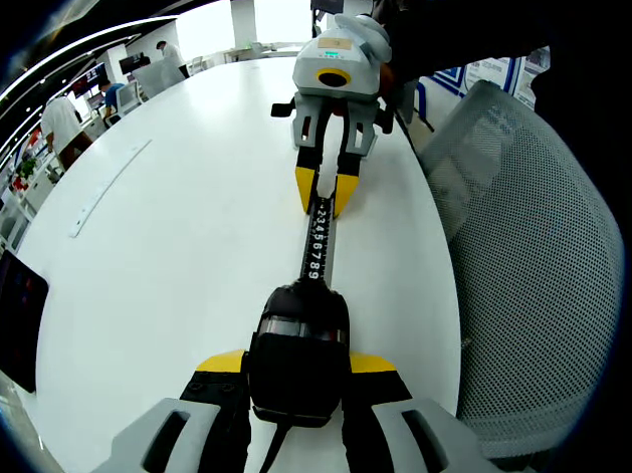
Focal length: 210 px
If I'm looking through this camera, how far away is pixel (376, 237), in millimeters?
220 mm.

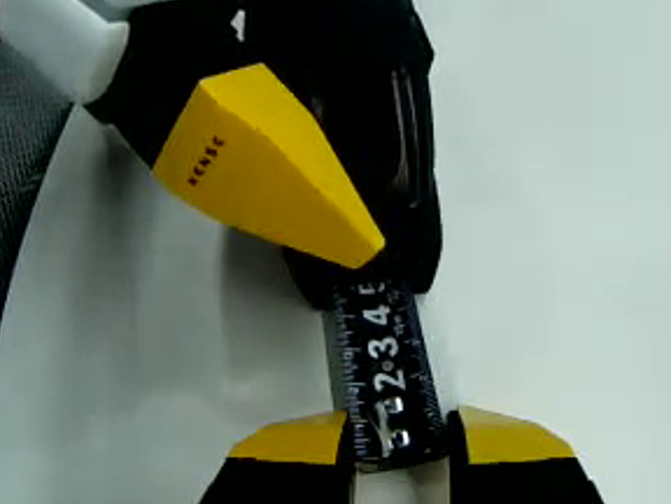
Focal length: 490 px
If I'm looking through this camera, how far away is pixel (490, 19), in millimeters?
230 mm.

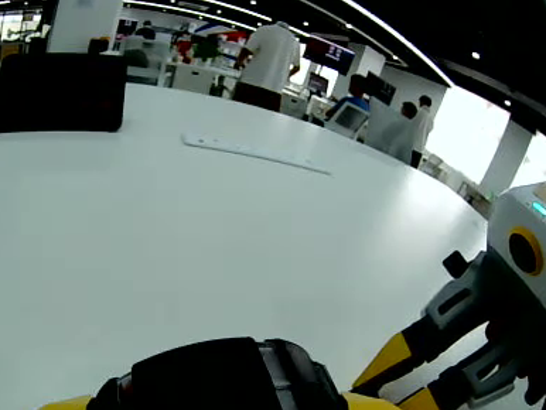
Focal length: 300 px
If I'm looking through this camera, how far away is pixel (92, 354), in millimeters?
126 mm.

